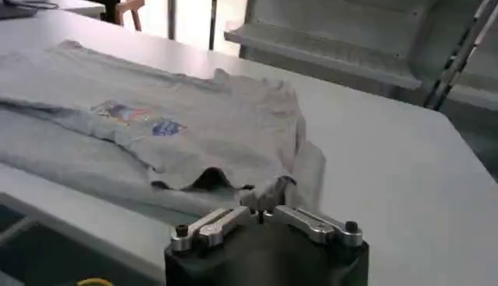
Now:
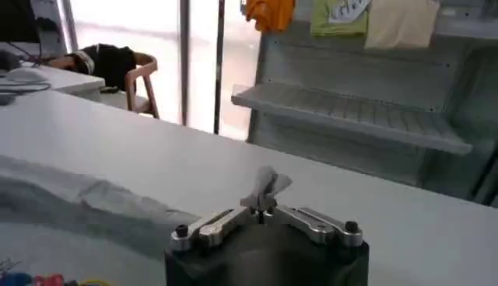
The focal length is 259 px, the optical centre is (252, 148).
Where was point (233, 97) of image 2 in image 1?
[225, 33]
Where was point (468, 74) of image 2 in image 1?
[430, 23]
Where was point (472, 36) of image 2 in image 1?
out of view
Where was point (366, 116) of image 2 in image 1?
[341, 56]
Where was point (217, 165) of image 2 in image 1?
[227, 70]
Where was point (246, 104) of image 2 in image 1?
[237, 40]
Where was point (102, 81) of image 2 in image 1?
[103, 6]
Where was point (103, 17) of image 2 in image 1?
out of view
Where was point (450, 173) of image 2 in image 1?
hidden
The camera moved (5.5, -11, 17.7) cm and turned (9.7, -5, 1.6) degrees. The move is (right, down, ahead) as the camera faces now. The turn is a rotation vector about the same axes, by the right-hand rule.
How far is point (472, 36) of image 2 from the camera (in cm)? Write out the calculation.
In image 1: out of view, so can't triangulate
Depth ≈ 77.4 cm
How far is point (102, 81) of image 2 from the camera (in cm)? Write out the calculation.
In image 1: (103, 6)
Lens distortion: small
Without the rotation = (103, 6) rotated by (-9.7, 5, -1.6) degrees = (138, 67)
Parallax in x = 138 − 102 = 36 px
Pixels from centre = 138 − 252 = -114 px
Depth = (focal length × move right − pixels from centre × move ahead) / parallax = (259 × 5.5 − (-114) × 17.7) / 36 = (1424.5 − (-2017.8)) / 36 = 3442.3 / 36 = 95.6 cm
